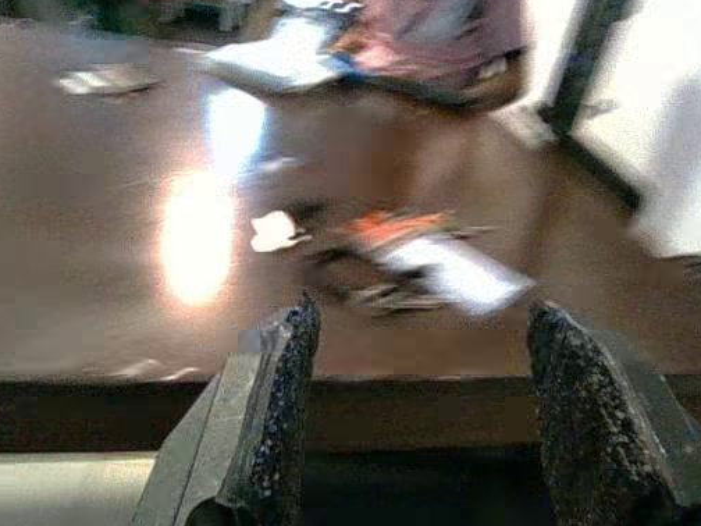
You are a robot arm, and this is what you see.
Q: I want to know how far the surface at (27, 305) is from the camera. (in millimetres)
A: Approximately 268 mm
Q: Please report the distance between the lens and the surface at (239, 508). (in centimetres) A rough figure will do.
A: Approximately 7 cm
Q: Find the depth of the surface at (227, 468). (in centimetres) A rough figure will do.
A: Approximately 7 cm
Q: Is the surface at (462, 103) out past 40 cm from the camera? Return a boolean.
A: True
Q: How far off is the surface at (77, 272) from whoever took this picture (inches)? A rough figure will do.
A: Approximately 12 in
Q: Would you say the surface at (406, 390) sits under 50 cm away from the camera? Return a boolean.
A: True
